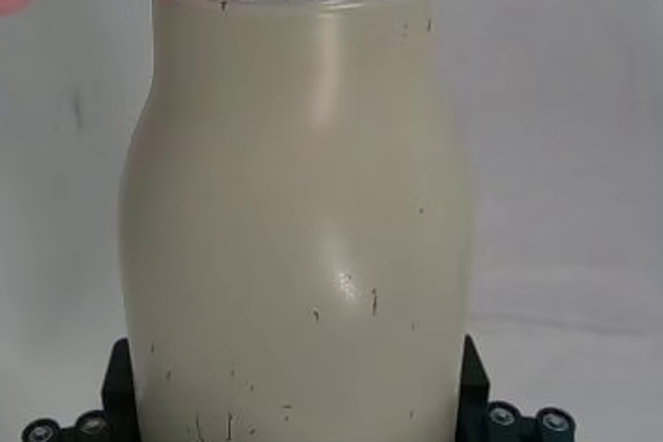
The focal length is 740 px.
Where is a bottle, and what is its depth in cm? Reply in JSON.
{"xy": [298, 203], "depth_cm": 11.5}
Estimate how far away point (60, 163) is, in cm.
30.5
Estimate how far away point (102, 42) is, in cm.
34.8
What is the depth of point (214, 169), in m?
0.12
